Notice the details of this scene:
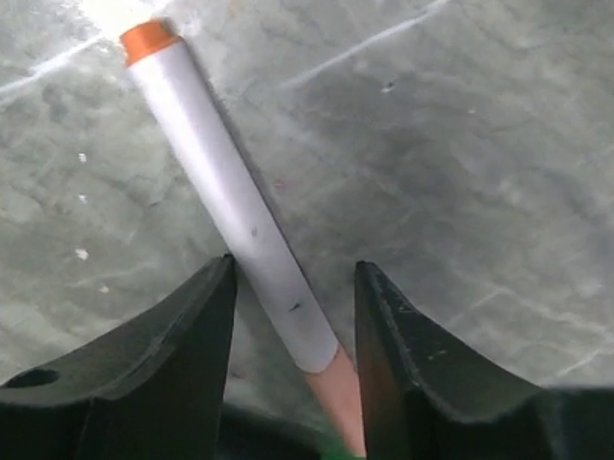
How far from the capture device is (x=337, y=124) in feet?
0.456

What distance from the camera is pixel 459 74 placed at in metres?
0.133

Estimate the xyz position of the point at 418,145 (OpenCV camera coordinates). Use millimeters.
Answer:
(27, -20, 140)

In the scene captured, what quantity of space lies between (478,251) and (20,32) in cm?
12.2

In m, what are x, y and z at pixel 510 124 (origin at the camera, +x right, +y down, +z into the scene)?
(0.048, -0.025, 0.137)

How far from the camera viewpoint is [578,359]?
0.161m

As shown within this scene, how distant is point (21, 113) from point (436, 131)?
9.9cm

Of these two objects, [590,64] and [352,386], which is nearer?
[590,64]

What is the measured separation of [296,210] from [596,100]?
76 millimetres

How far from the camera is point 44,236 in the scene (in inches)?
6.03

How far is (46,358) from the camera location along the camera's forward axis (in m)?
0.168

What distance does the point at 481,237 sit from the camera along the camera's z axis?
0.486 feet

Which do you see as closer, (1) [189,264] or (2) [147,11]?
(2) [147,11]

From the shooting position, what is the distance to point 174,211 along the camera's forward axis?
0.489 feet

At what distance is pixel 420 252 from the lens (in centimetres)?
15.0

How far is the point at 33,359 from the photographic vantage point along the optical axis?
0.168 meters

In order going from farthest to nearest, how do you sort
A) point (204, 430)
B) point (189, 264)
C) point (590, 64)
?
point (189, 264) > point (590, 64) > point (204, 430)

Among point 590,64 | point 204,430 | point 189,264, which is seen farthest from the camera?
point 189,264

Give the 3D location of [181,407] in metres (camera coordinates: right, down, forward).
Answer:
(-0.020, 0.028, 0.094)

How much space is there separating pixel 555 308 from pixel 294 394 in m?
0.075

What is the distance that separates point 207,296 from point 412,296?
63 mm

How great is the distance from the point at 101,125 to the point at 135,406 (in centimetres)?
8.9

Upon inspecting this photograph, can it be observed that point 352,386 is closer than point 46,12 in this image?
No
